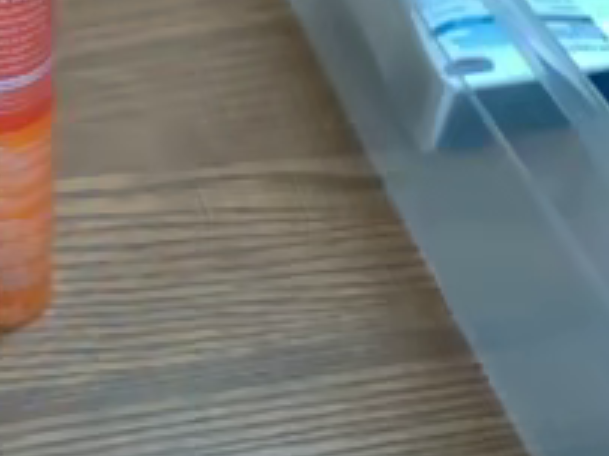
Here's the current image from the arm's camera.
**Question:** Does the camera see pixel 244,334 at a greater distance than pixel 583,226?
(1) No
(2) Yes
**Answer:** (2)

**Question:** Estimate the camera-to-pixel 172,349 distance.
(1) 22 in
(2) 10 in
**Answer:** (2)

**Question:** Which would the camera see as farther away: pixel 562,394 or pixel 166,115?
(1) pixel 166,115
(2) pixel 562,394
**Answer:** (1)

